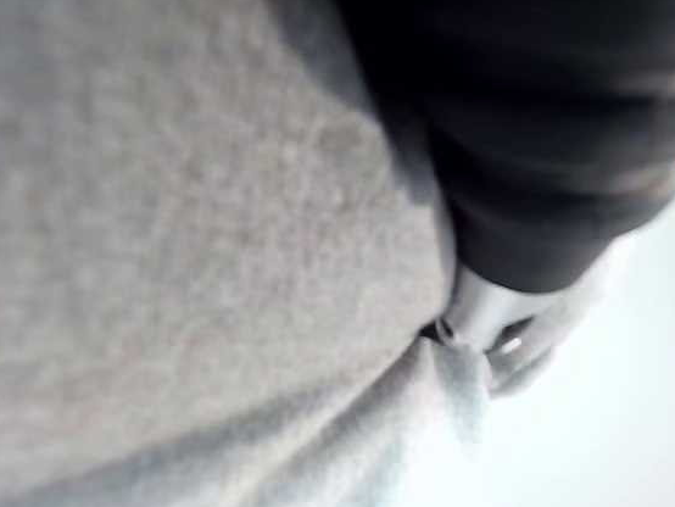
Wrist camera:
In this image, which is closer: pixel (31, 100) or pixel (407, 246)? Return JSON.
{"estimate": "pixel (31, 100)"}
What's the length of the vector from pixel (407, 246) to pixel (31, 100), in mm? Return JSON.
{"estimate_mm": 55}
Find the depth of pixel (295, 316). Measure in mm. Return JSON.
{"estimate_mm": 63}
